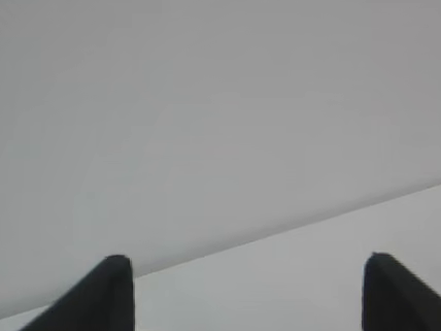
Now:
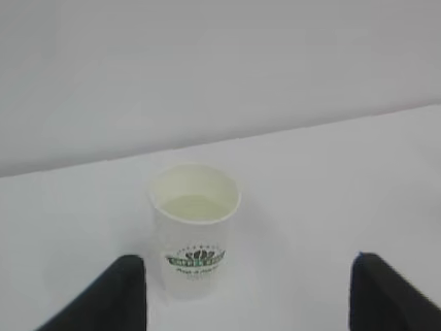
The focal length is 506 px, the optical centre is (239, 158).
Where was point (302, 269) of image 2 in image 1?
out of view
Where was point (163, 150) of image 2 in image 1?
hidden
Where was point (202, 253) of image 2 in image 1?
out of view
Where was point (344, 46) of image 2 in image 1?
[313, 146]
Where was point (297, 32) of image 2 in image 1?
[260, 137]
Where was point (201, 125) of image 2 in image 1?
[159, 246]
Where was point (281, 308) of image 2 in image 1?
out of view
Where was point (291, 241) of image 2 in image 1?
out of view
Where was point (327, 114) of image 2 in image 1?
[301, 217]
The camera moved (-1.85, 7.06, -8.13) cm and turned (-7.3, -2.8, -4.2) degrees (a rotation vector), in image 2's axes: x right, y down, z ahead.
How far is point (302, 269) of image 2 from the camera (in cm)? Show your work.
Same point in image 1: out of view, so can't triangulate
Estimated depth ≈ 54.5 cm
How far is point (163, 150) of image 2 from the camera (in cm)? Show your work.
Same point in image 1: hidden, so can't triangulate
Estimated depth ≈ 73.1 cm
